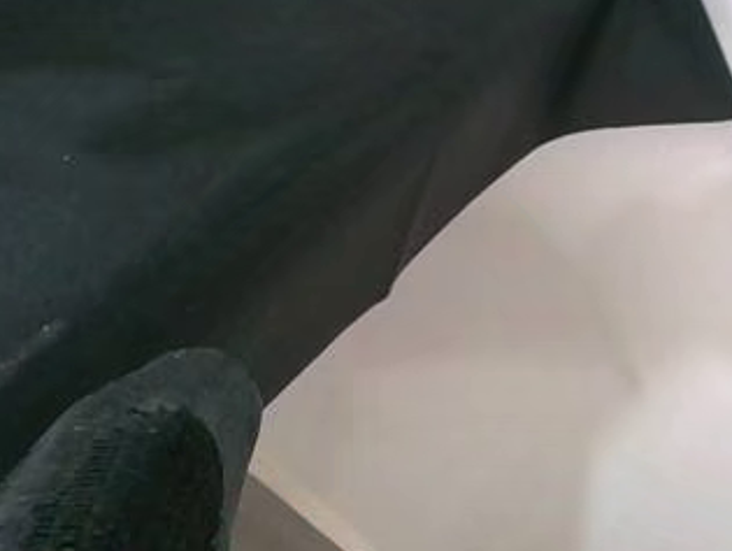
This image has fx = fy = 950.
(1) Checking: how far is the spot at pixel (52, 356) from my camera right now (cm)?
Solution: Around 24.5 centimetres.
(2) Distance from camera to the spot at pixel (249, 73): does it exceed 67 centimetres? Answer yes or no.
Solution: No
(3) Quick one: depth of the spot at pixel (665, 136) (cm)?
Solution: The depth is 50.6 centimetres.
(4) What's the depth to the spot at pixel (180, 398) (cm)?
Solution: 8.8 centimetres, roughly.
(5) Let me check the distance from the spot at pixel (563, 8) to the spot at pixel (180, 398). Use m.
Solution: Close to 0.389 metres.
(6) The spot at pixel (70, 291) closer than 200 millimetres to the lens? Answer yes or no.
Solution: No
